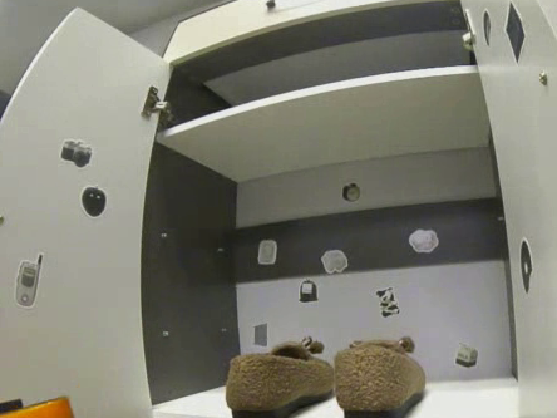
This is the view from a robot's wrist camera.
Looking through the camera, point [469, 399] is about 36.8 cm away.
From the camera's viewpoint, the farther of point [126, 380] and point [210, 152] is point [210, 152].
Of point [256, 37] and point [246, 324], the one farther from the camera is point [246, 324].
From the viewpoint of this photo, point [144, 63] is 54.1 cm away.
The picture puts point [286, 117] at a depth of 54.1 cm.
